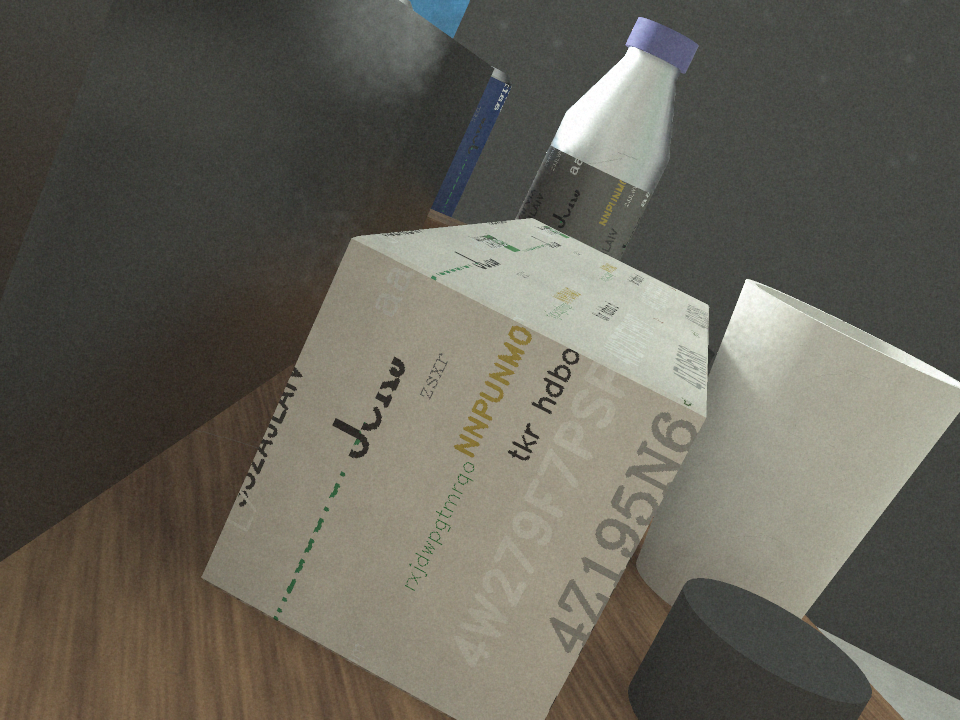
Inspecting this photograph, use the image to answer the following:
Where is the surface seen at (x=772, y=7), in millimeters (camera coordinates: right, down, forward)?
(670, -808, 2606)

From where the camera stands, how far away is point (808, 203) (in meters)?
2.65

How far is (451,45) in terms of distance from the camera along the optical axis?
0.39 metres

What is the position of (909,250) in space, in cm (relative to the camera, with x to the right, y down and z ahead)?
(99.3, -25.3, 262.8)

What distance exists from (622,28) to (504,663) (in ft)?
8.59

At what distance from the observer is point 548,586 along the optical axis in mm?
210

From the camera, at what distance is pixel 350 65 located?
10.72 inches

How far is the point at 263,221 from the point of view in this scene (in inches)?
10.34

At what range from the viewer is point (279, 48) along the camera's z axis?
0.21m

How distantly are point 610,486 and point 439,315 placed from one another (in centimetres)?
4.4

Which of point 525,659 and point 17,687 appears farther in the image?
point 525,659

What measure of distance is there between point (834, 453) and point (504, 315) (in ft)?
0.46

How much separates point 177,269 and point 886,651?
9.370 ft

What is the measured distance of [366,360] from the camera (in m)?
0.21

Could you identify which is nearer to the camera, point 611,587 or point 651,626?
point 611,587

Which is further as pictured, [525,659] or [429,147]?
[429,147]

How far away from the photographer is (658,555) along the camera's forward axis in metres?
0.34
